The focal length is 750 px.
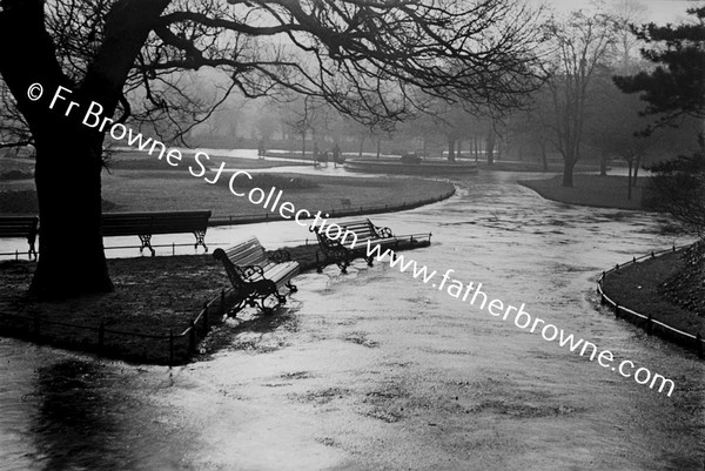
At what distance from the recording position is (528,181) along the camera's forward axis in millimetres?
57438

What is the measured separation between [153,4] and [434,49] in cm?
485

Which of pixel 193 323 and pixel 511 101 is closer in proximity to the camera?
pixel 193 323

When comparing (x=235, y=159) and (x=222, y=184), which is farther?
(x=235, y=159)

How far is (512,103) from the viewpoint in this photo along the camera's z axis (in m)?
15.5

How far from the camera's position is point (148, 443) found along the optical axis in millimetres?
6723

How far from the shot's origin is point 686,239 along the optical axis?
2494 centimetres

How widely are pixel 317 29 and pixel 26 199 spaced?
17996mm

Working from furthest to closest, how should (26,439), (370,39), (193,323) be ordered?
(370,39), (193,323), (26,439)

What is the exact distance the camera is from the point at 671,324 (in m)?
11.7

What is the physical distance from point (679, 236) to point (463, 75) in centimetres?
1568

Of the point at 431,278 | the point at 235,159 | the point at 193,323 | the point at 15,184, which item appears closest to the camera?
the point at 193,323

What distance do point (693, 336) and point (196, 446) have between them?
726cm

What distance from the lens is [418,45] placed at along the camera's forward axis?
43.4 ft

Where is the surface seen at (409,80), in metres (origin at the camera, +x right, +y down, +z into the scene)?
(1.01, -2.74, 13.28)

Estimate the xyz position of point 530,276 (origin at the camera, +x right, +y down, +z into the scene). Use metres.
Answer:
(3.90, 0.90, 16.42)

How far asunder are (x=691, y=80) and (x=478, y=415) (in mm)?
22435

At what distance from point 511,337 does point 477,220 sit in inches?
710

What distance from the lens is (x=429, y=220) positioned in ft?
92.9

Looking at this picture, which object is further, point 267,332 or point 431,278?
point 431,278

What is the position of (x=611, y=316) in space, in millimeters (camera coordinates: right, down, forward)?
(4385, 1372, 12703)

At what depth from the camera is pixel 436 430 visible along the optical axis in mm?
7098

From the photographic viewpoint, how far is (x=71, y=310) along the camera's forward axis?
38.2 ft
